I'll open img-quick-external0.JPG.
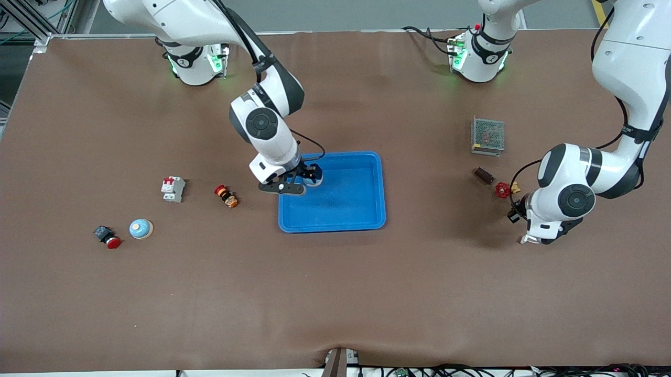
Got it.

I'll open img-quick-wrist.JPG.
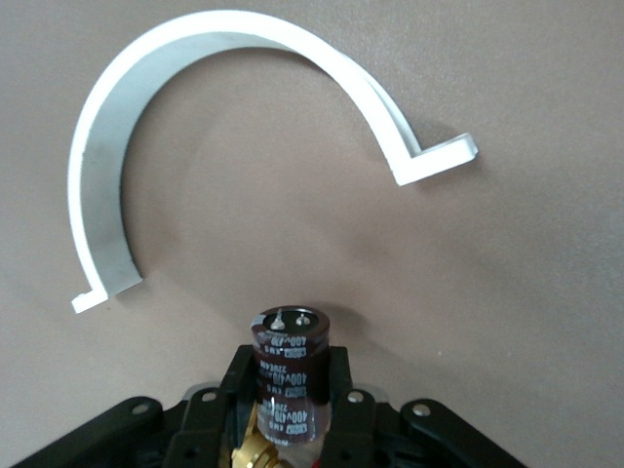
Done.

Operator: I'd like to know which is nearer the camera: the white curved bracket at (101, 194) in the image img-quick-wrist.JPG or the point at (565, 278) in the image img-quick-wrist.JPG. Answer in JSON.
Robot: {"estimate": "point at (565, 278) in the image img-quick-wrist.JPG"}
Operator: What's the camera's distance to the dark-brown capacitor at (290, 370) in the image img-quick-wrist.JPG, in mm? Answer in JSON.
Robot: {"estimate_mm": 139}
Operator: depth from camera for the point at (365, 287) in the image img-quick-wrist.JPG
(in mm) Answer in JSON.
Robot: {"estimate_mm": 167}
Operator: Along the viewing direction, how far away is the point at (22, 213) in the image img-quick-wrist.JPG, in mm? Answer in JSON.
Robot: {"estimate_mm": 221}
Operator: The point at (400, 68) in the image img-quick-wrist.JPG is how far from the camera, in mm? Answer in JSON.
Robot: {"estimate_mm": 141}
